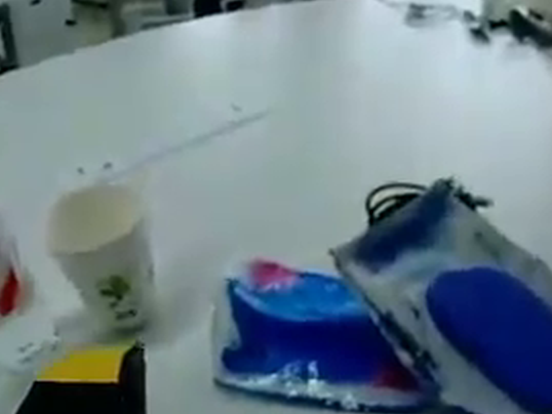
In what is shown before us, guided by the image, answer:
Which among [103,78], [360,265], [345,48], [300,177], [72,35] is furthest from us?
[72,35]

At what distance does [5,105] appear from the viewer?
0.646m

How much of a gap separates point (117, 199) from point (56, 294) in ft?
0.343

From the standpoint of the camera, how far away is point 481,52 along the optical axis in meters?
0.829

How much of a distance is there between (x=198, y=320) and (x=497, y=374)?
196mm

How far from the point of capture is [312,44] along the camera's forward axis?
852mm

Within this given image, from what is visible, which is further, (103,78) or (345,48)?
(345,48)

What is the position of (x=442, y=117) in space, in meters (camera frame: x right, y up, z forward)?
(0.225, 0.120, 0.553)

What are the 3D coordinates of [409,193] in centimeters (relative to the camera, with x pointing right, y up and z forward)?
(12.3, 1.1, 39.0)

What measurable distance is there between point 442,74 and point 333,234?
483 mm

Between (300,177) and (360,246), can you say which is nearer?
(360,246)

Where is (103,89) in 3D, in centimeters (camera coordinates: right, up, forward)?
(-29.5, 18.8, 67.2)

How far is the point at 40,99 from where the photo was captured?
0.656 metres

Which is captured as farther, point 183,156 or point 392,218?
point 183,156

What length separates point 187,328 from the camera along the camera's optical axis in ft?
0.952

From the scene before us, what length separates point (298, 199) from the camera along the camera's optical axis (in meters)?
0.409

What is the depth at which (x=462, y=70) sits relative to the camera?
723 mm

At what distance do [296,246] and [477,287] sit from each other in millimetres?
155

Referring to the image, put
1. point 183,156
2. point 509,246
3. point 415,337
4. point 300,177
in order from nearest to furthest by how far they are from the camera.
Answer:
point 415,337
point 509,246
point 300,177
point 183,156

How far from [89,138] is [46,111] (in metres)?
0.161

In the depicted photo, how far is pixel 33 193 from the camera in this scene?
429mm

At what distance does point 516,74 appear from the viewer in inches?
28.13

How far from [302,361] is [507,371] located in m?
0.122
